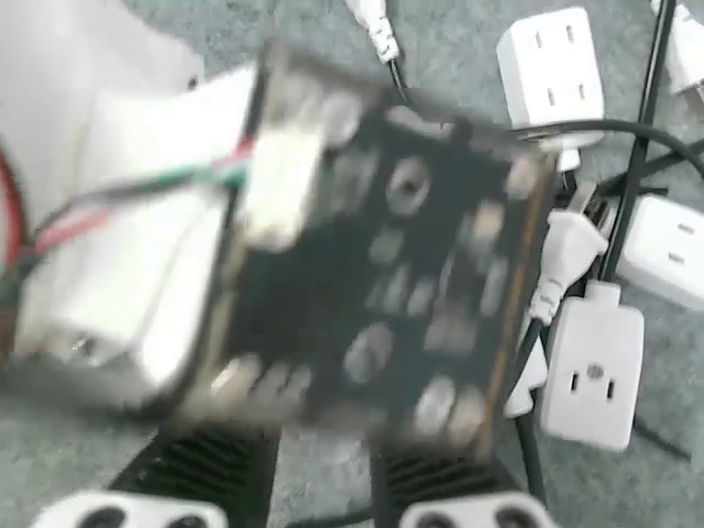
Depth reading at the plug at column 564, row 253?
a: 18.1 cm
b: 10.7 cm
c: 30.5 cm
a
Using depth, how far is point column 615, row 132 from the plug at column 564, row 253?
a: 6.4 cm
b: 1.6 cm
c: 0.8 cm
d: 3.2 cm
a
Could you estimate how far point column 568, row 373 is from the camera?
a: 18.0 cm
b: 38.2 cm
c: 12.3 cm
d: 26.2 cm
a
Give me the direct distance from point column 550, row 440 to point column 600, row 197.
a: 9.8 cm
b: 20.0 cm
a
